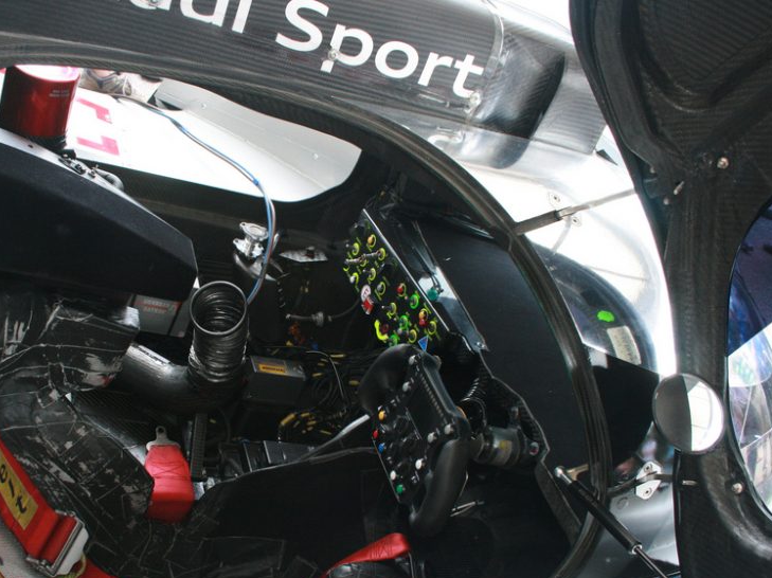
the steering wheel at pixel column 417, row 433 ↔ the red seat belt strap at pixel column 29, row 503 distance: 56.9 centimetres
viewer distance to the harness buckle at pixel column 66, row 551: 162.0 centimetres
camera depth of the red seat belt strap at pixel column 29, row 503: 160.6 centimetres
